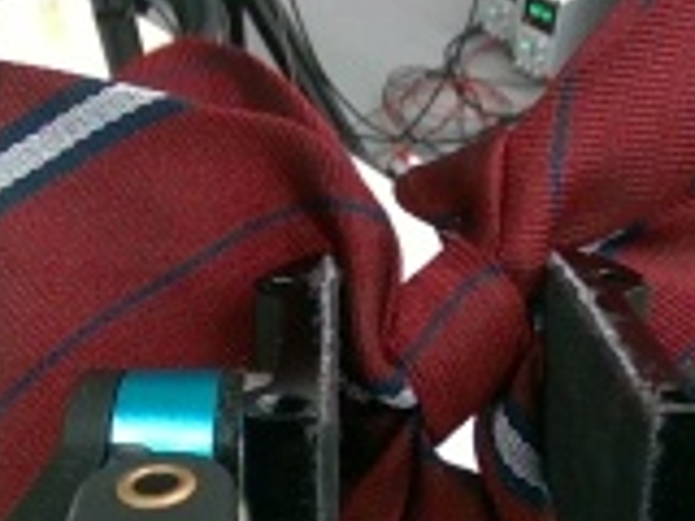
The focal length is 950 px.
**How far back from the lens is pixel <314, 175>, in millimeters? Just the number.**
94

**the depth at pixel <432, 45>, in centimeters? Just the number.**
170.1

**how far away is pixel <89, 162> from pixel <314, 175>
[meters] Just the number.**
0.023

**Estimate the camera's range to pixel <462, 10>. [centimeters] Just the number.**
178.0

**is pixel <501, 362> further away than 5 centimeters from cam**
Yes.

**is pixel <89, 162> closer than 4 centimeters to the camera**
No.

